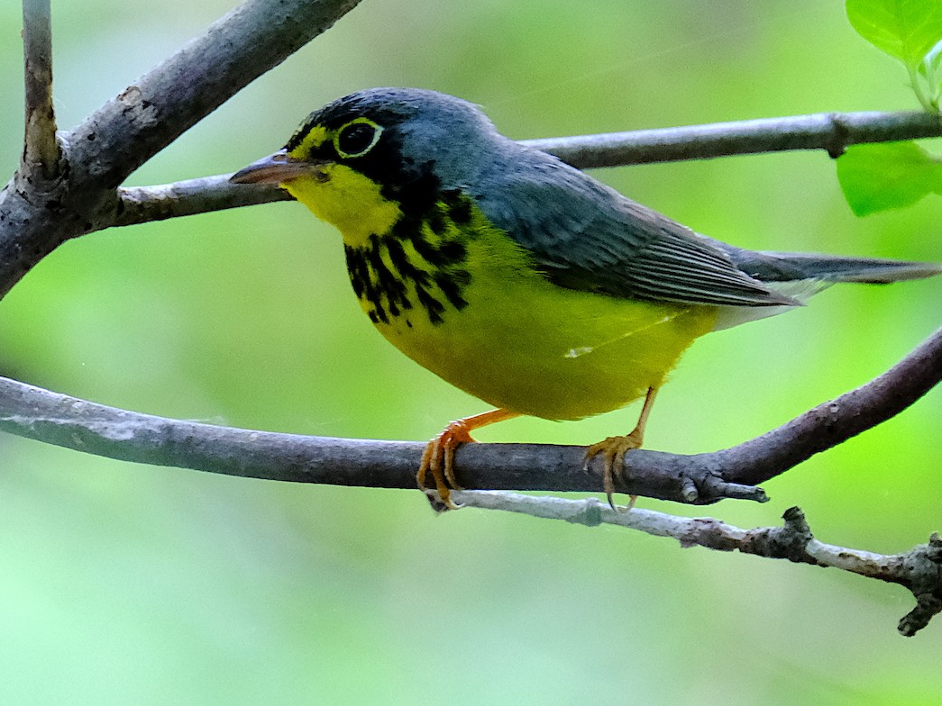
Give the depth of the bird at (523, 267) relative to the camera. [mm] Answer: 272
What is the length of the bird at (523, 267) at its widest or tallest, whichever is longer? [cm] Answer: 12.2
